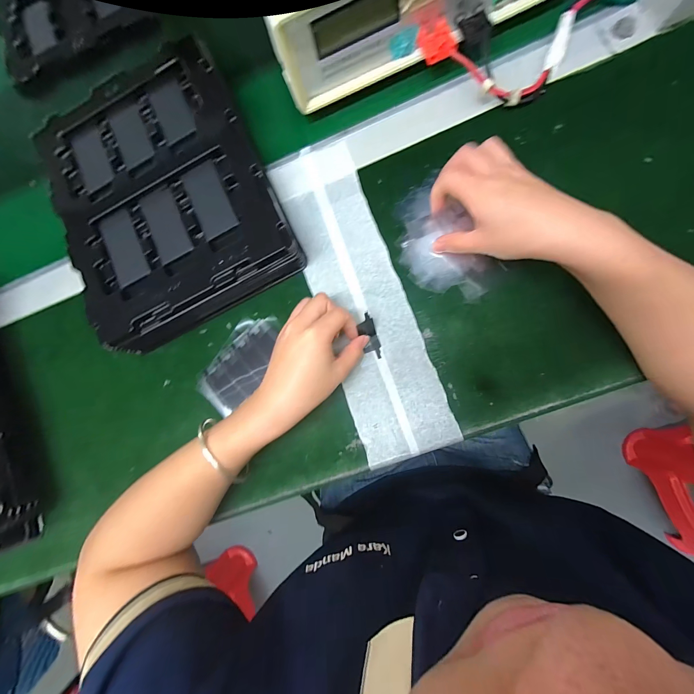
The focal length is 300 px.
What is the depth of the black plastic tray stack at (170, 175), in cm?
32.0
